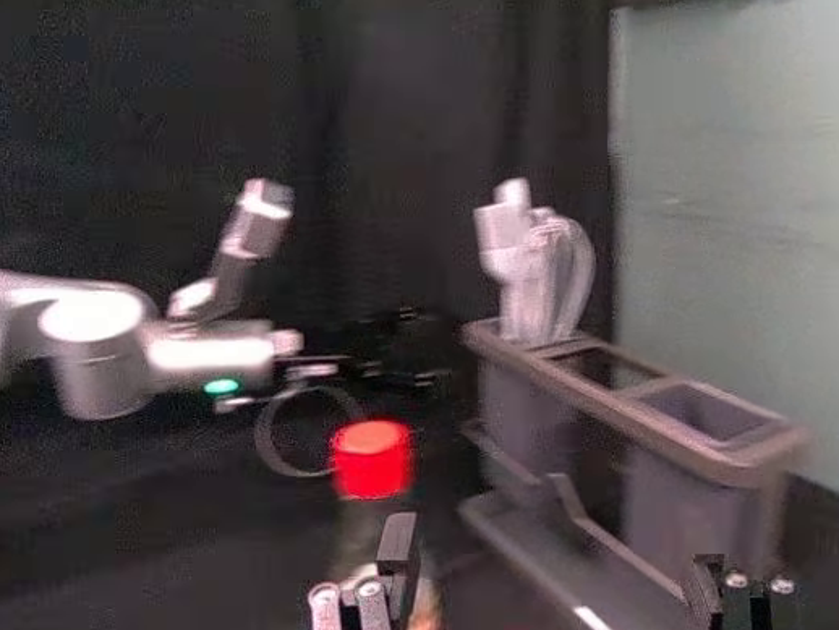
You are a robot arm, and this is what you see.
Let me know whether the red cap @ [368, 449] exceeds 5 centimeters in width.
no
